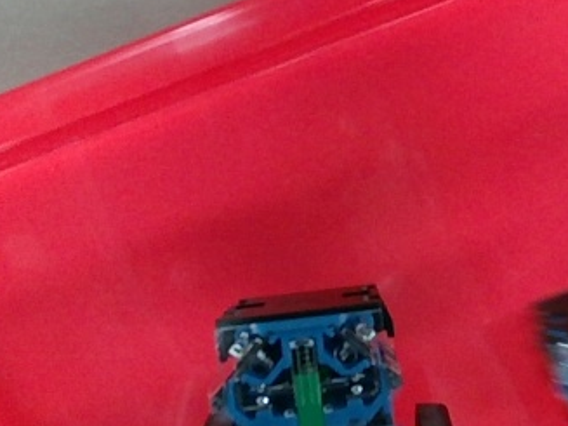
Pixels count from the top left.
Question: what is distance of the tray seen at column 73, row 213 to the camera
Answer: roughly 9.4 inches

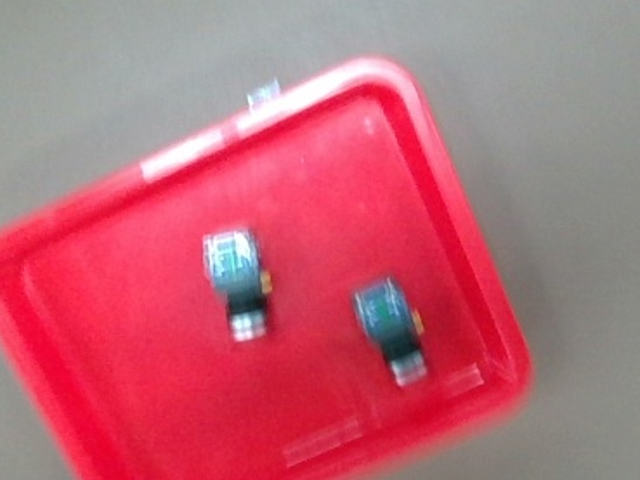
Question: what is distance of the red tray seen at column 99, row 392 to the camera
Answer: roughly 19.4 inches

